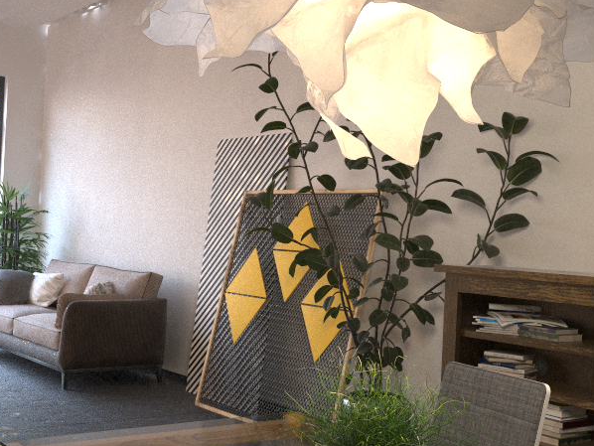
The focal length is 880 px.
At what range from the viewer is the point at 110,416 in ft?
19.3

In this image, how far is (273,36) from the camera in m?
2.03

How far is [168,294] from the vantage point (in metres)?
7.62

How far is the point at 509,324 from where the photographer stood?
4.42 meters

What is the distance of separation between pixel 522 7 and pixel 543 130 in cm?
336

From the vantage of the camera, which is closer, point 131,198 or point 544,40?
point 544,40

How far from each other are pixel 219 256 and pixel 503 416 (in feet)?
14.6

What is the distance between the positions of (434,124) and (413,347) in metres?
1.34

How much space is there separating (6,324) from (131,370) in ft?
3.87

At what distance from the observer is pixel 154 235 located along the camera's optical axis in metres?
7.85

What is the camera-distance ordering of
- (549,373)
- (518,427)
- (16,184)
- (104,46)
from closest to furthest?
(518,427) → (549,373) → (104,46) → (16,184)

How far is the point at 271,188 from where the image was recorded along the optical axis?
544 centimetres

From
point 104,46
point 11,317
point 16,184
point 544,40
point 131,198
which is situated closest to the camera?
point 544,40

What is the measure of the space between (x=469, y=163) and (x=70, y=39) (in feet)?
19.3

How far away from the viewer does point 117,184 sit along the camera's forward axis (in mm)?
8462

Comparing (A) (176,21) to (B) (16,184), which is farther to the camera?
(B) (16,184)

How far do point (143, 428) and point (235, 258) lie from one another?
13.6 ft

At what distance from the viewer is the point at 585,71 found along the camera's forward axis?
4511 millimetres

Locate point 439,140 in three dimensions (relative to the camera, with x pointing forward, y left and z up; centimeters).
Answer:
(480, -77, 45)

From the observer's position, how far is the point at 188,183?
293 inches

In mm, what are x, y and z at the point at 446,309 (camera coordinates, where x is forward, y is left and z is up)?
(4599, -768, -446)

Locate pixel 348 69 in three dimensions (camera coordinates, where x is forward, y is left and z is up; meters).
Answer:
(1.69, -0.10, 0.30)
